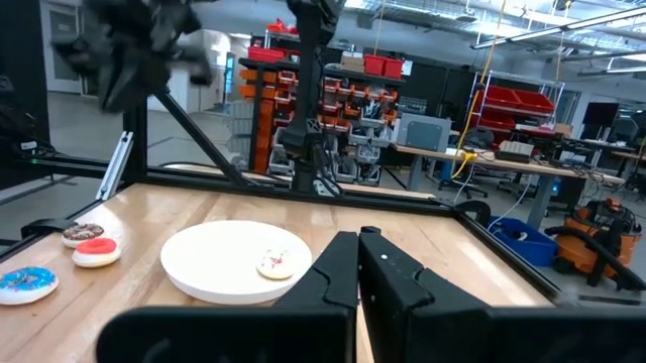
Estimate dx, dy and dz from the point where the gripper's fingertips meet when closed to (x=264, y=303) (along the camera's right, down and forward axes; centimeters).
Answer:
(-7.7, 11.7, 25.8)

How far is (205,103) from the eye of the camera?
3.964 metres

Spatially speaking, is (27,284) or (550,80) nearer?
(27,284)

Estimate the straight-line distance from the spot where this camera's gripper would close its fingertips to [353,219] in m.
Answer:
0.566

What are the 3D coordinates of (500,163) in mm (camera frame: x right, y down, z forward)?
(1251, -137, 2316)

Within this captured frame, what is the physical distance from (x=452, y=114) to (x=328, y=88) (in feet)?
6.918

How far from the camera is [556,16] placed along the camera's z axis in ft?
13.715

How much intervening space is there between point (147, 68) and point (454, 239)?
59.2 cm

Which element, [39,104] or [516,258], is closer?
[516,258]

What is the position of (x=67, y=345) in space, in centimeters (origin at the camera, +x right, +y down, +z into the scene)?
(-21.9, 13.8, 27.5)

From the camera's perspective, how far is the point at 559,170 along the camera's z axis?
2.440 meters

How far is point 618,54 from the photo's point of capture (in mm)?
4286

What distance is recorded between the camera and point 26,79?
7.063 feet

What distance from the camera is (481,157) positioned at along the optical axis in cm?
233.6

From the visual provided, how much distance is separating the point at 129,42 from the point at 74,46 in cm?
8.5

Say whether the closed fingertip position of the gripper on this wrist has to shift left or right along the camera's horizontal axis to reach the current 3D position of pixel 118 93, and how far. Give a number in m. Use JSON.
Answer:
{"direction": "left", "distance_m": 0.233}

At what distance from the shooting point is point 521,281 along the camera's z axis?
1.705 feet

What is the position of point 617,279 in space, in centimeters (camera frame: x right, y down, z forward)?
(208.6, 68.9, 230.8)

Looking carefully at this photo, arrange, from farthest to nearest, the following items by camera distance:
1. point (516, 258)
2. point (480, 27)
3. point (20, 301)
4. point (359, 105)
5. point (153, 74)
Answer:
point (480, 27)
point (359, 105)
point (516, 258)
point (153, 74)
point (20, 301)

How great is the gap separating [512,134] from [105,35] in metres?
3.887

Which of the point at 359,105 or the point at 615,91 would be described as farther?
the point at 615,91

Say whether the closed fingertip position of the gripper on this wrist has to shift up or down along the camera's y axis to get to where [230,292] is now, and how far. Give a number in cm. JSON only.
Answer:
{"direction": "down", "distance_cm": 10.1}

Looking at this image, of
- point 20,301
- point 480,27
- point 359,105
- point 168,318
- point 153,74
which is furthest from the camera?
point 480,27

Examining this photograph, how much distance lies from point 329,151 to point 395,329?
2.268 feet

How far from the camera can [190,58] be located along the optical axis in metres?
0.392

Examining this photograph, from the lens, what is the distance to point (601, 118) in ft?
12.128

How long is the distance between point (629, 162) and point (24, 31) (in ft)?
18.465
